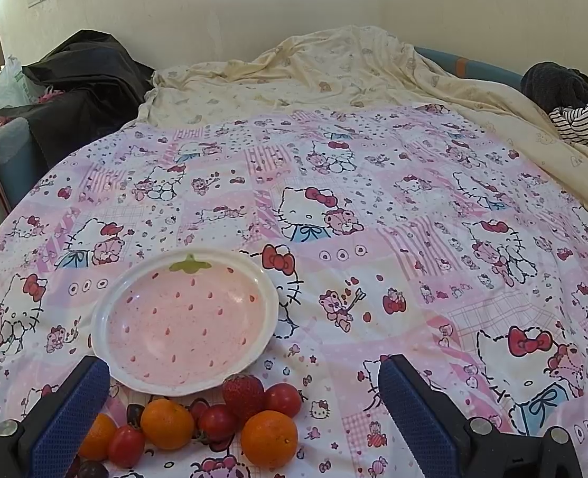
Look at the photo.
(1) So how far away from us is the surface at (399,291) in this picture (m)?
Solution: roughly 0.335 m
(2) Work out how far the surface at (510,186) is from the surface at (354,299). I need it in m.
Solution: roughly 0.443 m
(3) Give the depth of the surface at (510,186) relative to the camera. I need it in m.
Solution: roughly 0.527 m
(4) Estimate how far from the lens the surface at (310,140) is. I need it in m.
Solution: roughly 0.660 m
